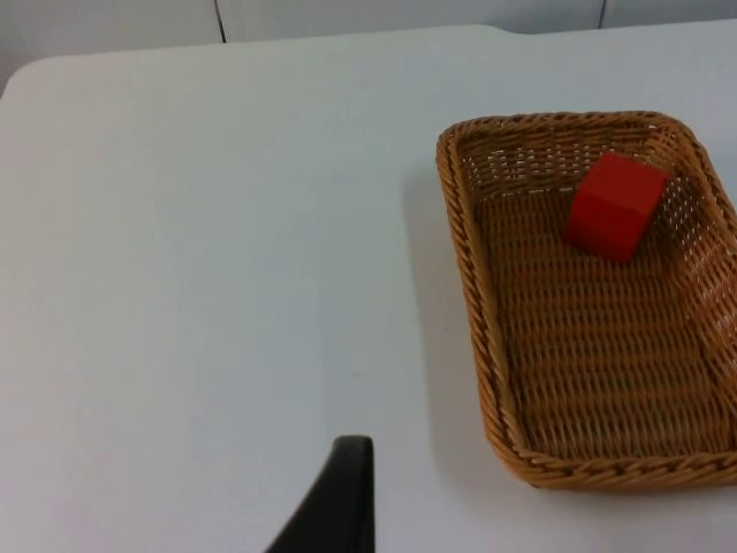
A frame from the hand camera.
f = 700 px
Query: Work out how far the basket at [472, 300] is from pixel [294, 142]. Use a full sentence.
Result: Measured in 3D, the distance from the basket at [472, 300] to pixel [294, 142] is 10.9 in.
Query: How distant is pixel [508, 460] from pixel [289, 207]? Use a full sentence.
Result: Measured point to point, pixel [289, 207] and pixel [508, 460] are 11.6 in apart.
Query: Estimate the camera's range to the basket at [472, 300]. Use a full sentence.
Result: In this image, the depth of the basket at [472, 300] is roughly 16.5 in.
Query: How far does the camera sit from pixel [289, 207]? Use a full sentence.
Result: Measured from the camera, pixel [289, 207] is 22.4 in away.
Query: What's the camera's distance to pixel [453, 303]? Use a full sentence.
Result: The scene depth at pixel [453, 303] is 19.7 in.
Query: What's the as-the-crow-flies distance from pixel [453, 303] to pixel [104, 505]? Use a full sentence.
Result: The straight-line distance between pixel [453, 303] and pixel [104, 505] is 10.1 in.
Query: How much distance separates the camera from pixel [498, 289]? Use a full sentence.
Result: From the viewpoint of this photo, pixel [498, 289] is 19.4 in away.
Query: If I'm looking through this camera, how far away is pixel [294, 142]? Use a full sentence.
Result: From where the picture was taken, pixel [294, 142] is about 24.5 in away.
